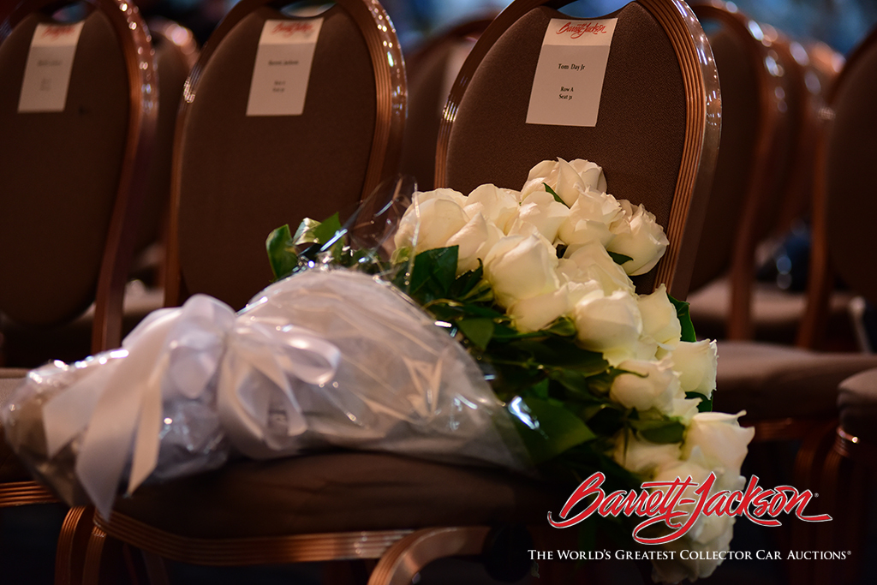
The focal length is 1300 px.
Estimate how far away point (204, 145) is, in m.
2.09
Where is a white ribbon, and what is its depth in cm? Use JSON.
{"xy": [185, 373], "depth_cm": 118.5}
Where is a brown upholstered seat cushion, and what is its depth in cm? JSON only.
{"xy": [339, 498], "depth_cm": 124.5}
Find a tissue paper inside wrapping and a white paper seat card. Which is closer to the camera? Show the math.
Tissue paper inside wrapping: at (388, 373), depth ≈ 125.2 cm
White paper seat card: at (571, 72), depth ≈ 163.9 cm
Compare the depths: 125.2 < 163.9
Closer: tissue paper inside wrapping
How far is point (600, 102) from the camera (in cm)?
159.1
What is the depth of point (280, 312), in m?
1.28
